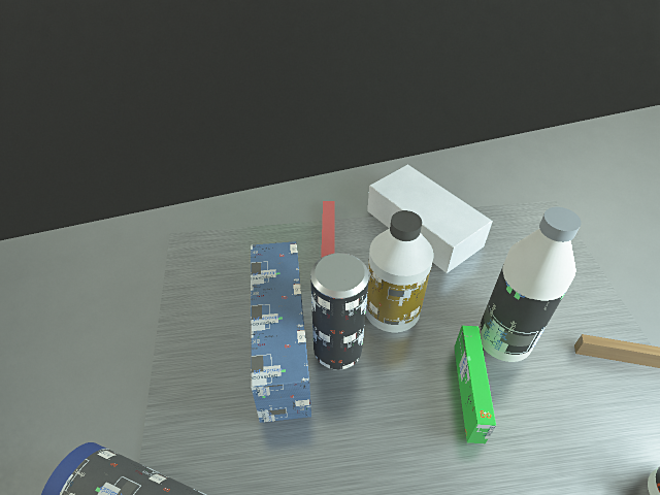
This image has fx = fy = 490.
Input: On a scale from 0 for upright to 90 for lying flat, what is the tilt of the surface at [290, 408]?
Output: 0 degrees
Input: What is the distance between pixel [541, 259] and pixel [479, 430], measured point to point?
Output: 166 mm
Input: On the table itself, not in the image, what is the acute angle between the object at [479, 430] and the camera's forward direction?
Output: 3 degrees
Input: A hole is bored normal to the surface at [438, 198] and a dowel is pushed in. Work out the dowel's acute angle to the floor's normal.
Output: 0 degrees
